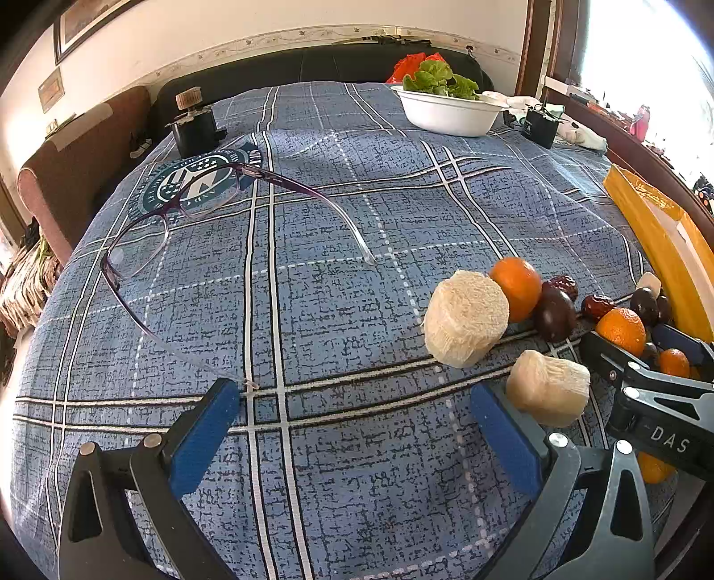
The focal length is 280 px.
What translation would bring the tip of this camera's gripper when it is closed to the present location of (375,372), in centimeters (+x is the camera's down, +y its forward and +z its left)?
(-0.3, -1.3, -0.9)

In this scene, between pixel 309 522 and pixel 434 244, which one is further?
pixel 434 244

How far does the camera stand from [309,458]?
0.311 ft

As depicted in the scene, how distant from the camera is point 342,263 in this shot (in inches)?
6.10

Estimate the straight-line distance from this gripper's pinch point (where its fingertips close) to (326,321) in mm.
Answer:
29

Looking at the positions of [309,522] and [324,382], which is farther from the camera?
[324,382]

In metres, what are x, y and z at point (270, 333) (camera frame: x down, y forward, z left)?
(0.016, 0.128, 0.041)

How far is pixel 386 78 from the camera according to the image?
1.023 metres

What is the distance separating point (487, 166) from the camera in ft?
0.621

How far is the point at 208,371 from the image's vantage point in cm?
11.5

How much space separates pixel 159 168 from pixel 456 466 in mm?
392

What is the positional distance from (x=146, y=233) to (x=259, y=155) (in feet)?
0.453

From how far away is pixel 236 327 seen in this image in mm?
130

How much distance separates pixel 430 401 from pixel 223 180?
0.246 meters

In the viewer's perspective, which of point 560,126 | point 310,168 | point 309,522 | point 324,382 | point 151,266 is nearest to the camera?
point 309,522

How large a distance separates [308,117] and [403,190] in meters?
0.237

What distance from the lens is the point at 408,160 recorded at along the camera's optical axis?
212 mm

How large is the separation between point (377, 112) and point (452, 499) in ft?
1.435

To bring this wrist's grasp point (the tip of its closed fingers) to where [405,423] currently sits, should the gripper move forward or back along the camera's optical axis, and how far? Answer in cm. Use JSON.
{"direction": "back", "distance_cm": 2.6}

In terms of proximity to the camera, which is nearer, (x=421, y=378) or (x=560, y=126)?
(x=421, y=378)

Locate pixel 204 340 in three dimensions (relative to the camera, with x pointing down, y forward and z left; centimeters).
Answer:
(2.1, 12.5, 7.8)

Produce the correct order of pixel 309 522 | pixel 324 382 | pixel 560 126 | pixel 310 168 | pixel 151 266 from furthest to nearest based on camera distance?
pixel 560 126
pixel 310 168
pixel 151 266
pixel 324 382
pixel 309 522

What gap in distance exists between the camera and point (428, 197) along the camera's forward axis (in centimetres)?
19.7

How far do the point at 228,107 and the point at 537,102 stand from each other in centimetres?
60.7

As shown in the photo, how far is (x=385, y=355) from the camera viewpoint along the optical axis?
12.2cm

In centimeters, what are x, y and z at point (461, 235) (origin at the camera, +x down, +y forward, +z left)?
(-4.3, 17.1, -7.0)

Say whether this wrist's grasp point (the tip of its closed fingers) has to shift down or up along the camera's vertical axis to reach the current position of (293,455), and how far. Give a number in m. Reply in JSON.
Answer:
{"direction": "down", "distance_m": 0.027}
